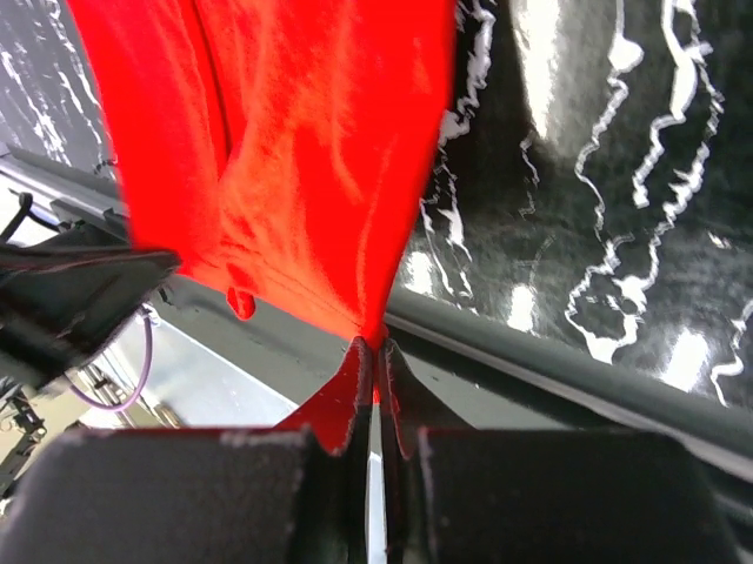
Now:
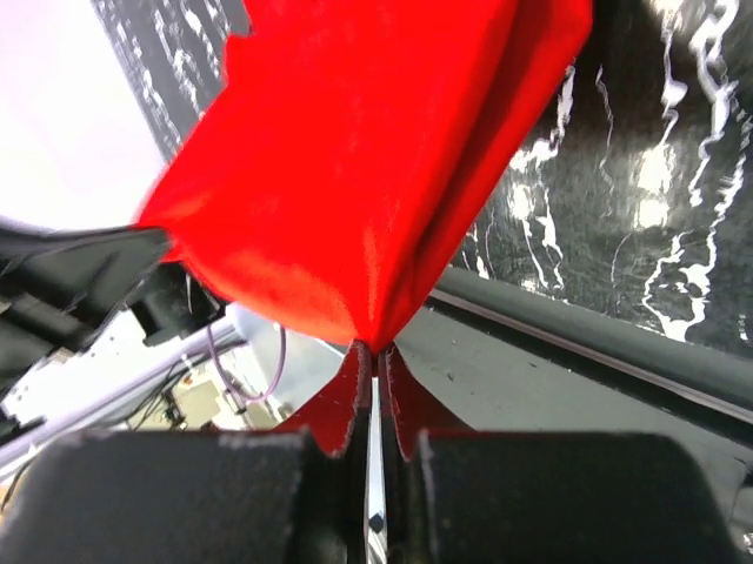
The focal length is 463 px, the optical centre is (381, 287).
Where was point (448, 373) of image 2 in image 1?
hidden
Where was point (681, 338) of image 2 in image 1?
[608, 360]
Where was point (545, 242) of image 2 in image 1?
[450, 241]
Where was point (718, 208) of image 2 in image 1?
[667, 210]
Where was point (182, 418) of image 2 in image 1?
[40, 423]
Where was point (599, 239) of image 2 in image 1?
[516, 240]
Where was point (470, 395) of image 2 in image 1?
hidden
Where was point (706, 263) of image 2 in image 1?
[645, 276]
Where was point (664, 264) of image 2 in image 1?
[593, 274]
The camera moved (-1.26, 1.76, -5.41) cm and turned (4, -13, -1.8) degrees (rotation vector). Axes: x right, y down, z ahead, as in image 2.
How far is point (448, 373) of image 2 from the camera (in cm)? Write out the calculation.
Match in image 1: hidden, so can't triangulate
Estimated depth ≈ 35.2 cm
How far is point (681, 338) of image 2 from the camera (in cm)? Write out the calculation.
Match in image 1: (608, 360)
Lens distortion: small
Without the rotation = (608, 360) rotated by (-4, 13, 1.8) degrees = (759, 418)
Disparity in y = 418 − 338 = 80 px
Pixels from centre = 418 − 287 = 131 px
Depth = (focal length × move down − pixels from centre × move ahead) / disparity = (463 × 1.76 − 131 × (-5.41)) / 80 = (814.88 − (-708.71)) / 80 = 1523.59 / 80 = 19.0 cm
